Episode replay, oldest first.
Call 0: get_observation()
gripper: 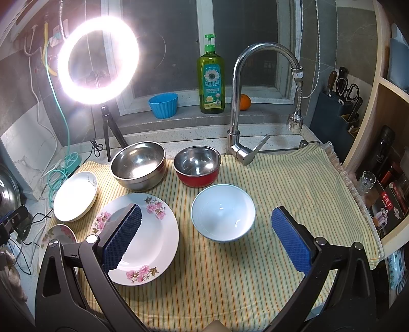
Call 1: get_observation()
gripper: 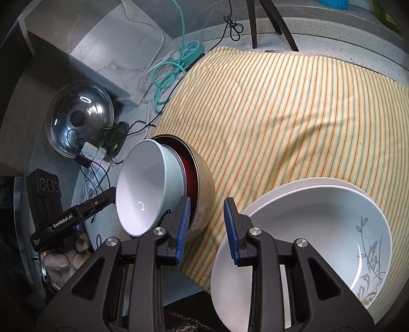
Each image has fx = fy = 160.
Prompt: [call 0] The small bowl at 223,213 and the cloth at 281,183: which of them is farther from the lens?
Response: The cloth.

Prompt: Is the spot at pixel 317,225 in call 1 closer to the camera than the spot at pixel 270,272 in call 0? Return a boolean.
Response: True

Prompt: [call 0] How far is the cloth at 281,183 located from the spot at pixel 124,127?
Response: About 0.545m.

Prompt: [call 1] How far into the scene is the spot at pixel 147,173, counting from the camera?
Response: About 0.175m.

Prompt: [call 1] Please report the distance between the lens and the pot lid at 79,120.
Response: About 0.409m.

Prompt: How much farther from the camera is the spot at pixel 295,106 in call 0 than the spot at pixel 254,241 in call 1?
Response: 0.511m.

